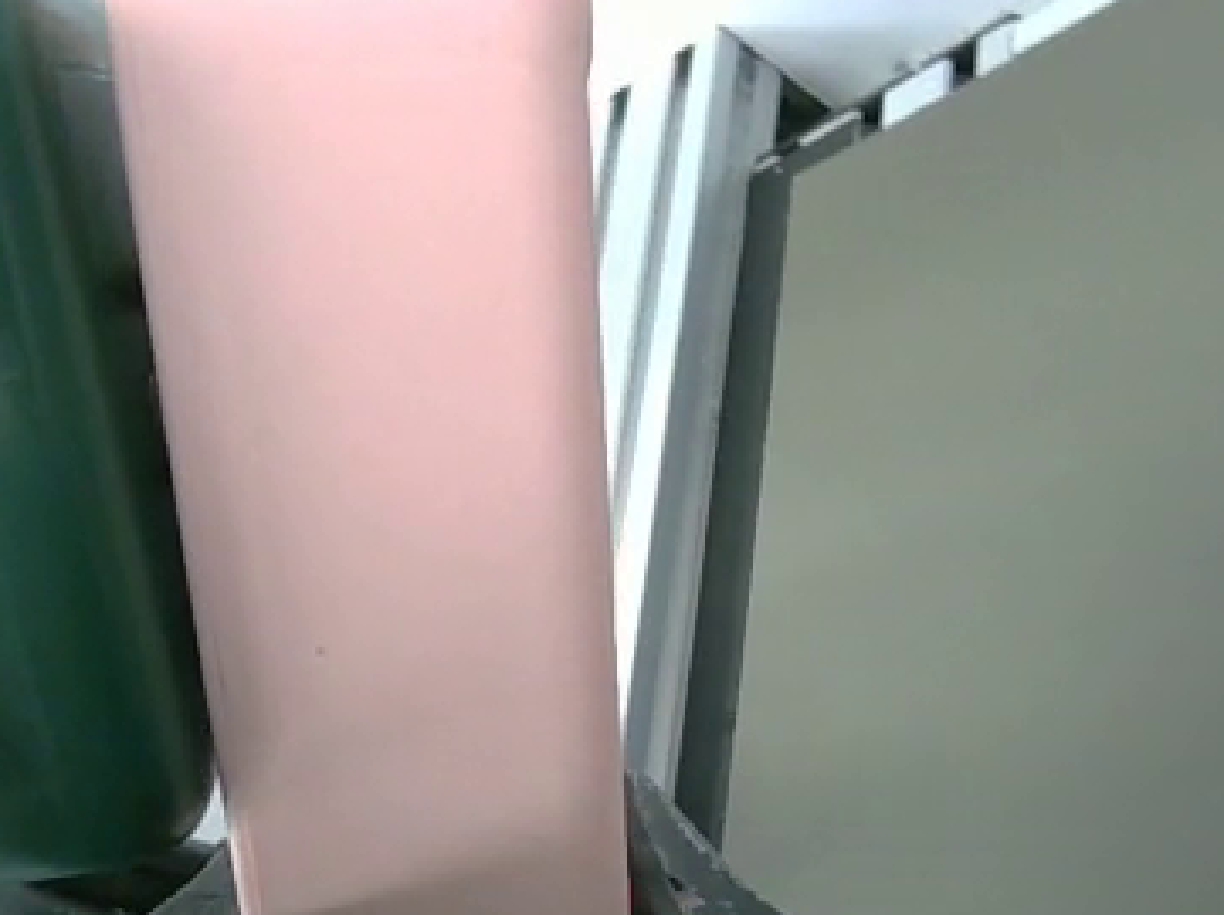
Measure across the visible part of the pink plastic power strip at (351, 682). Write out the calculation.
Real span: about 2.6 cm
Opposite edges: (212, 697), (610, 655)
Span in pixels = sqrt((610 - 212)^2 + (697 - 655)^2) = 400 px
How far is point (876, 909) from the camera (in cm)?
25.0
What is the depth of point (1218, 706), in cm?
20.9
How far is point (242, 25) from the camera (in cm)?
7.3
